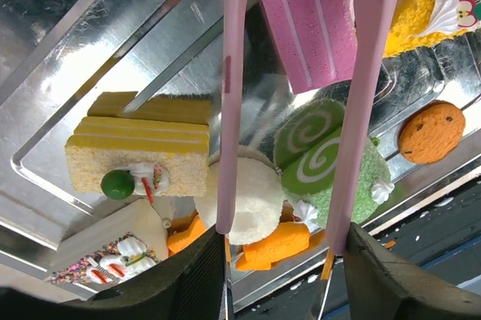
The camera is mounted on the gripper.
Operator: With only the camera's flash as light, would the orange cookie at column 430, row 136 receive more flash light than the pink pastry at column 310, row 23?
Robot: no
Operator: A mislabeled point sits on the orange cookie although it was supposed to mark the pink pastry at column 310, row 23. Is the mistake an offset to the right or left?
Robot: right
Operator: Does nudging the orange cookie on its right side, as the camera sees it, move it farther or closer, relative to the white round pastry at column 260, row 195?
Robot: closer
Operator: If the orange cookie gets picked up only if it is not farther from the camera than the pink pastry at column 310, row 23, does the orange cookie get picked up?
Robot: no
